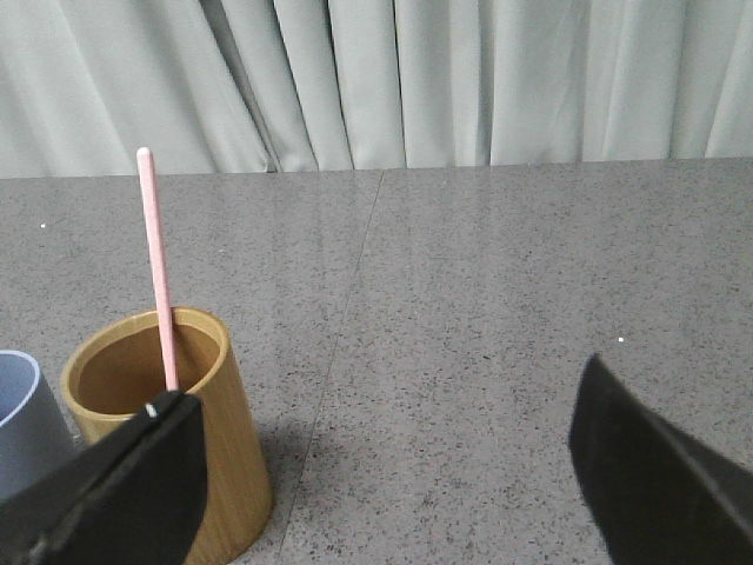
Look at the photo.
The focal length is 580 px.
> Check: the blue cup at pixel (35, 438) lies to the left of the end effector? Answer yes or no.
yes
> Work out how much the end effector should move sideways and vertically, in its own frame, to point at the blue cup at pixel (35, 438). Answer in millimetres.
189 mm left, 129 mm down
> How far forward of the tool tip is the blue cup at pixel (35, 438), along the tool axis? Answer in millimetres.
168 mm
